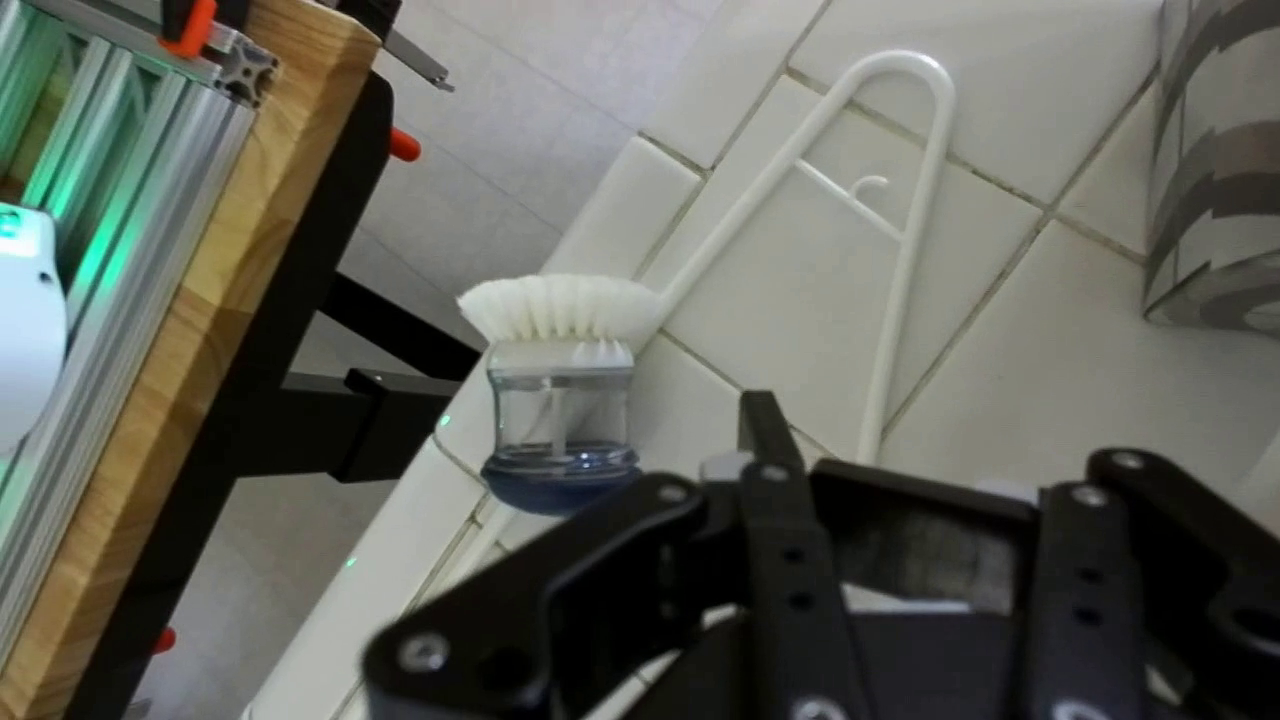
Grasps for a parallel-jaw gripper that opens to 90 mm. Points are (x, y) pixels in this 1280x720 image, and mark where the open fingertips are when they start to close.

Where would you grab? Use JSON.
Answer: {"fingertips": [[479, 404], [669, 363]]}

